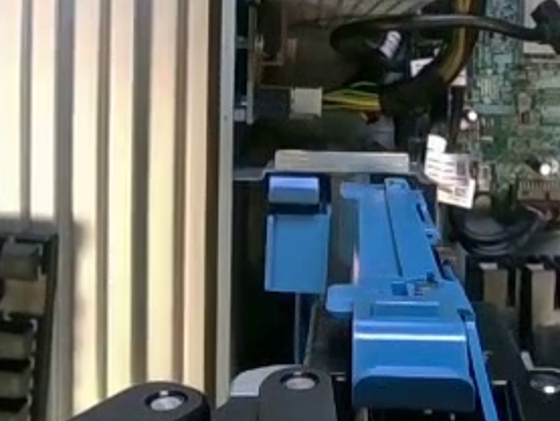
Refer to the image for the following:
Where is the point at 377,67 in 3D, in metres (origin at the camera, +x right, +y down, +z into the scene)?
(0.049, -0.071, 0.391)

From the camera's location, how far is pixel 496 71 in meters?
0.394

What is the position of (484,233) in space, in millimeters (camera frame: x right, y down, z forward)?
(105, 12, 406)

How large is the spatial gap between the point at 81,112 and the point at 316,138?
0.162m

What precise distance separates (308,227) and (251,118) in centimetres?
4.3

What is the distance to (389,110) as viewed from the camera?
332mm

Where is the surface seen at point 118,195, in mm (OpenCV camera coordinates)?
(-85, -9, 431)

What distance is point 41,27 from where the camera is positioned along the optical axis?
0.418m

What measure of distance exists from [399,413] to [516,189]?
1.020ft

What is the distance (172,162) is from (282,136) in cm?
13.9

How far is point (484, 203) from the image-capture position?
409 mm

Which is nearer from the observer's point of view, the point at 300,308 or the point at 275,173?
the point at 275,173

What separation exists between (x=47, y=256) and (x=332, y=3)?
0.221 metres

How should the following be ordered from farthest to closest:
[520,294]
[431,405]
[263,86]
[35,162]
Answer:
[35,162], [520,294], [263,86], [431,405]

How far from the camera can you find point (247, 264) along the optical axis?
0.289 metres

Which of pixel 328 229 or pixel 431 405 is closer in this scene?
pixel 431 405

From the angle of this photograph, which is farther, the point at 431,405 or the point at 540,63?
the point at 540,63

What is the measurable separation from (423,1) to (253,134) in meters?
0.077

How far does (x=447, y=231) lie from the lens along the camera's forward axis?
0.411 metres

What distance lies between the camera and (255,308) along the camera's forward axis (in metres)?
0.300

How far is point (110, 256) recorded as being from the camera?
1.429 feet

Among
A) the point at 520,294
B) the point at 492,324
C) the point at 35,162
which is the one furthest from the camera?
the point at 35,162

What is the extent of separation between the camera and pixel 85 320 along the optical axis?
1.448ft
